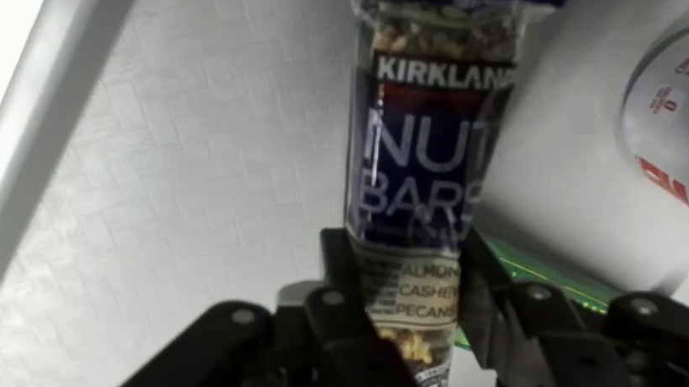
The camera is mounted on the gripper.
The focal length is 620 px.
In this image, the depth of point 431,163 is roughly 135 mm.
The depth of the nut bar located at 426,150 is 134 mm.
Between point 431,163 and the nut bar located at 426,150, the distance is 3 mm.
